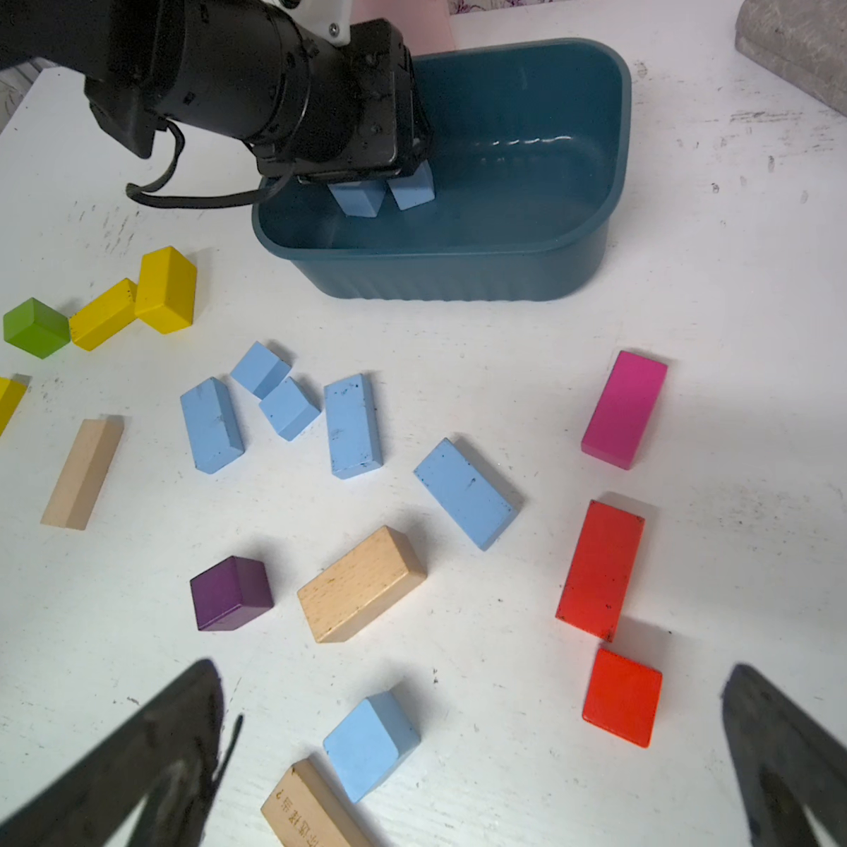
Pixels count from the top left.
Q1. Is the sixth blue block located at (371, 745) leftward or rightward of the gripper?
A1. Left

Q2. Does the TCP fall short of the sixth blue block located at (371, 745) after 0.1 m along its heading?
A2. No

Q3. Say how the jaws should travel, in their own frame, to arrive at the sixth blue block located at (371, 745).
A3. 0.050 m to the left; 0.143 m down; 0.076 m forward

